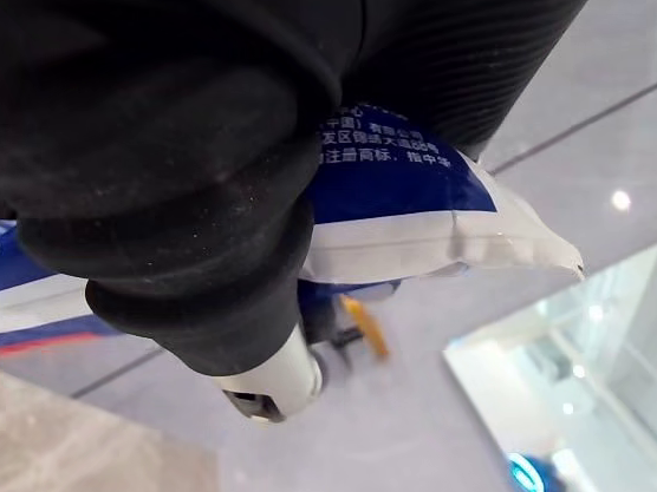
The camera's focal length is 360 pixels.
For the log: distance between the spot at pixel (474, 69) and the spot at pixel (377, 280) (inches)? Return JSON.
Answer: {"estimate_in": 2.4}
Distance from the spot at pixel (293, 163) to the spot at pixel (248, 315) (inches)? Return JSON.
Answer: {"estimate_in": 1.1}
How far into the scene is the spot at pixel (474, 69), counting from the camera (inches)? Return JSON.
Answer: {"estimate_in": 3.7}
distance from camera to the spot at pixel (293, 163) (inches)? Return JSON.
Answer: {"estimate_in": 2.5}
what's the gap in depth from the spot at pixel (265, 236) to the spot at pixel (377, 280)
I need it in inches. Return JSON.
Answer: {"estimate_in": 0.9}
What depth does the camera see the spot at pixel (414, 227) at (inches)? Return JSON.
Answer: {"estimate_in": 3.1}
